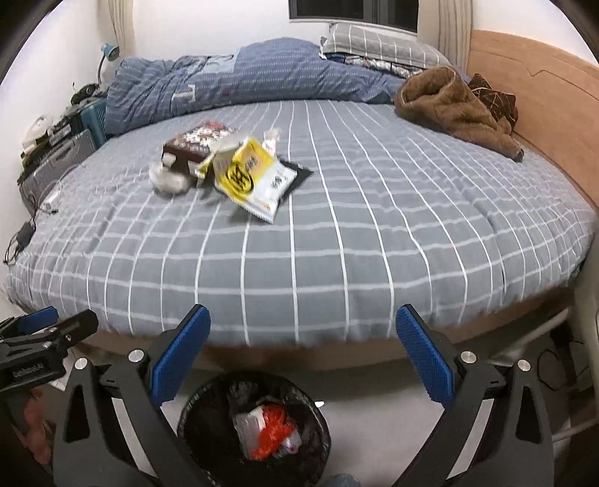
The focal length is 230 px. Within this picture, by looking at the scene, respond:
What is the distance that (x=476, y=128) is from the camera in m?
0.510

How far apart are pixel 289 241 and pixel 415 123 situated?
0.658 meters

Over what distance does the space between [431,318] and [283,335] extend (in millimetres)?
161

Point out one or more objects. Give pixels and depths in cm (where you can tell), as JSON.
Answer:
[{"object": "yellow-and-white snack bag", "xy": [258, 180], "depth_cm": 28.3}, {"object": "black-lined trash bin", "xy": [255, 427], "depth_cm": 44.2}, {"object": "wooden headboard", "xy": [543, 112]}, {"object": "brown garment", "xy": [453, 101], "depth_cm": 51.2}, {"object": "crumpled white tissue", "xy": [169, 180], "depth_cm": 31.8}, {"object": "brown box", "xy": [198, 144], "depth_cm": 32.1}]

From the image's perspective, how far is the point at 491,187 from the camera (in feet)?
1.060

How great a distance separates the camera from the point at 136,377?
0.050 metres

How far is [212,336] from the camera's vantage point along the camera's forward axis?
211 millimetres

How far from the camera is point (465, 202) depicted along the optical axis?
29.4 centimetres

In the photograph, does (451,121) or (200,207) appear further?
(451,121)

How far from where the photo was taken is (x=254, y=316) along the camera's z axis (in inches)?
8.21

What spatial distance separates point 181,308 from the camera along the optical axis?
0.682ft

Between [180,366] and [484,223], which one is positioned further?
[484,223]

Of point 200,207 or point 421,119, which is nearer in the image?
point 200,207

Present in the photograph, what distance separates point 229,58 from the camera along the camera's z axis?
74.1 centimetres

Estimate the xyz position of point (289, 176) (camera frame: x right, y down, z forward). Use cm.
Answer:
(-2.2, -9.5, 31.4)

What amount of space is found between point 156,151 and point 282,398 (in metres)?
0.678

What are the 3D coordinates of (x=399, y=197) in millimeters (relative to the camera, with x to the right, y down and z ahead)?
(137, -68, 310)

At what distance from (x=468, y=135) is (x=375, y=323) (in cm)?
66.7
